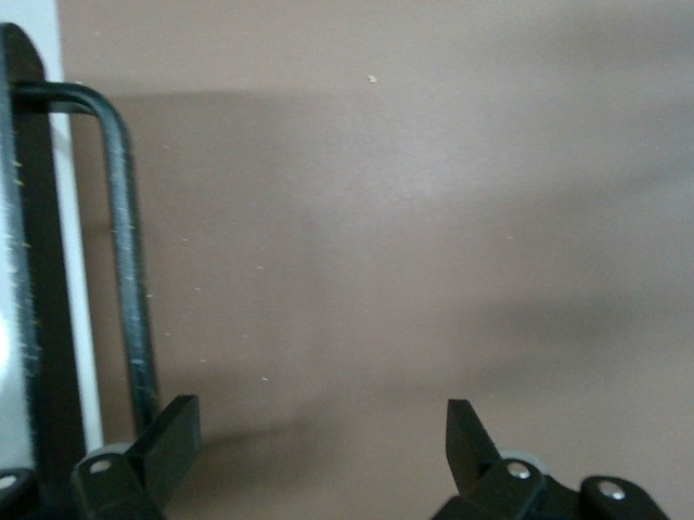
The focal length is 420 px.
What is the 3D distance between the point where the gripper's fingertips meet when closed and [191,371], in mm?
166

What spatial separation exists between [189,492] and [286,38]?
13.22 inches

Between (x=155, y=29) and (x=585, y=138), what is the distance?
13.47 inches

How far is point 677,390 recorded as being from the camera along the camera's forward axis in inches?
13.90

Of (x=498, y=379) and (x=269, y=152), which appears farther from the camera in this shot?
(x=498, y=379)

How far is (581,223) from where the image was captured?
1.124 feet

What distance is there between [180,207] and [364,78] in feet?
0.548

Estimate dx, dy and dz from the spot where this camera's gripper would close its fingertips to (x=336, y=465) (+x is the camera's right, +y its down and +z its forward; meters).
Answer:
(0.000, 0.086, 0.145)

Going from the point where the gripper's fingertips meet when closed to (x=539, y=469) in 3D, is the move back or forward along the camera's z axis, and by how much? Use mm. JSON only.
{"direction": "back", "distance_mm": 58}

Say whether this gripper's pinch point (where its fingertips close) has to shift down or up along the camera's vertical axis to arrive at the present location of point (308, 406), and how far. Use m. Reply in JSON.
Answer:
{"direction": "down", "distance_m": 0.042}

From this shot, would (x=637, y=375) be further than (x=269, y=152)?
Yes

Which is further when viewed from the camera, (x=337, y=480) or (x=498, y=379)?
(x=498, y=379)

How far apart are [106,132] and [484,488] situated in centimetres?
16.3

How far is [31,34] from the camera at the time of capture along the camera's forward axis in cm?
28.1

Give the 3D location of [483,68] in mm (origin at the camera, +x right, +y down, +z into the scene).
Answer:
(106, -156, 333)

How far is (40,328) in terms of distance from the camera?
0.136 m

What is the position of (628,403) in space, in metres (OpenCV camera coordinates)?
(0.231, 0.115, 0.346)

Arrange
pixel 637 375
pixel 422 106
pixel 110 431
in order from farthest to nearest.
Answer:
1. pixel 637 375
2. pixel 422 106
3. pixel 110 431

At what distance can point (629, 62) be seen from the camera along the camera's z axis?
353 millimetres

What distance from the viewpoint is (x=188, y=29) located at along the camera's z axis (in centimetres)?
30.0

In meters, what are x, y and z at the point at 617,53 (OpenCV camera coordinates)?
(0.225, -0.178, 0.351)

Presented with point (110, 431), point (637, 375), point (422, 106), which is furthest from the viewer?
point (637, 375)

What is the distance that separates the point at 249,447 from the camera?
0.984 feet

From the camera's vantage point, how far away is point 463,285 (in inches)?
12.85

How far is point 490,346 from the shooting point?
32.9 cm

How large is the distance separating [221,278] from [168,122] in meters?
0.117

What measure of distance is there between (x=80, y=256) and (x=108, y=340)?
6.1 cm
